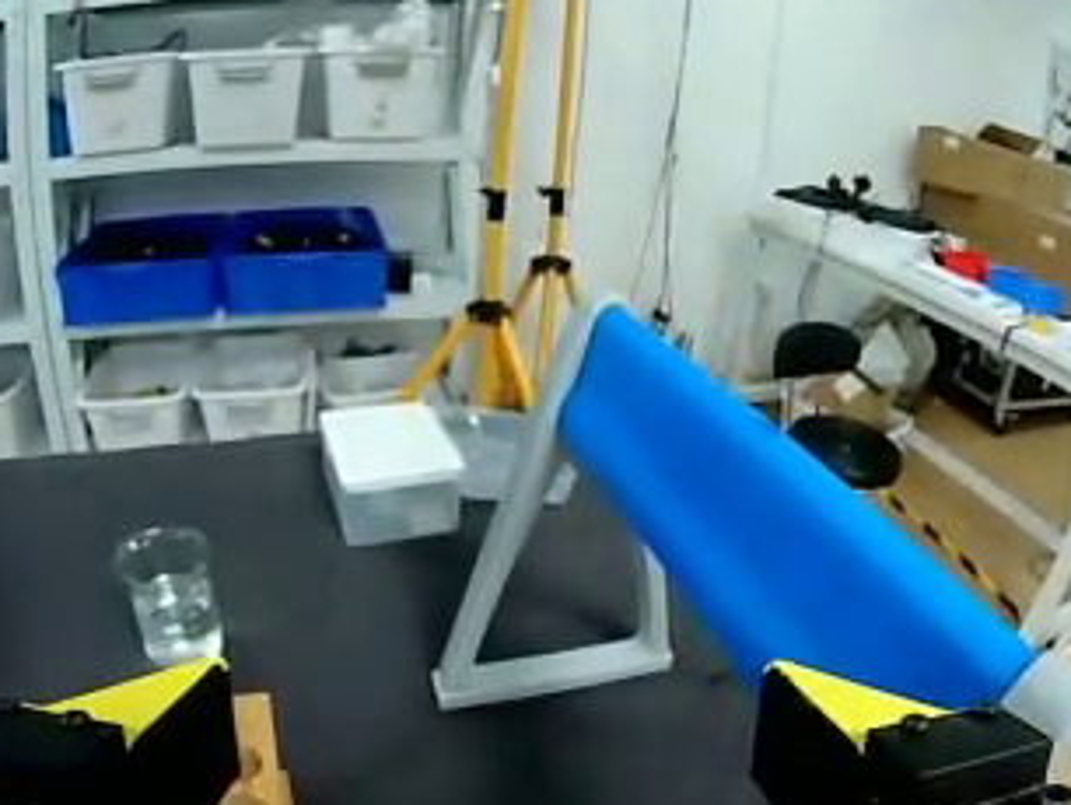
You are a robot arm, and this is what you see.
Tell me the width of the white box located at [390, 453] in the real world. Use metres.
0.112 m

